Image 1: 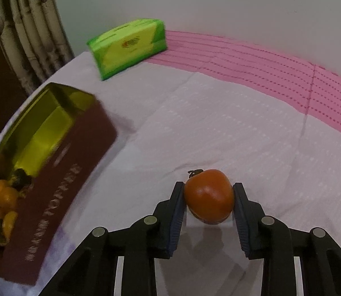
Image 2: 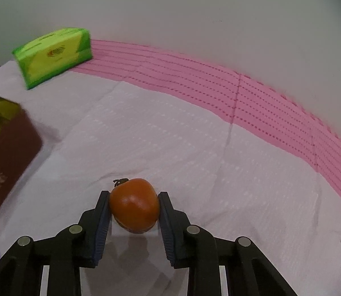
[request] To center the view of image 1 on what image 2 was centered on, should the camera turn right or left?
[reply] right
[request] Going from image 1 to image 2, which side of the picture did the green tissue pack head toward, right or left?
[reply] left
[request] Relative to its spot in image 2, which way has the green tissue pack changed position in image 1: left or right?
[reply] right
